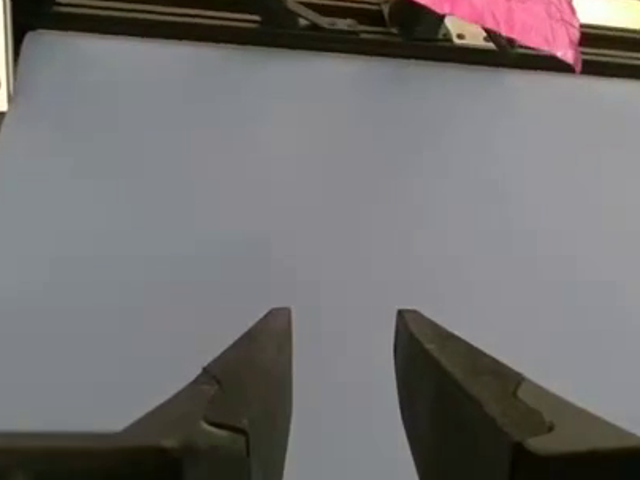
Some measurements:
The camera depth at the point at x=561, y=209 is 43.0 cm.
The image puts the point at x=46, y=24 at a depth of 43.5 cm.
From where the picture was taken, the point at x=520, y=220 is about 41.3 cm away.
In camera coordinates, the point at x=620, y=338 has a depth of 36.5 cm.
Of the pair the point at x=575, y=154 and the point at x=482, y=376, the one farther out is the point at x=575, y=154.
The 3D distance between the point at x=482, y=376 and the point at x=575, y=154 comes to 46.5 cm.
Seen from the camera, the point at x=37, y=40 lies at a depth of 42.7 cm.
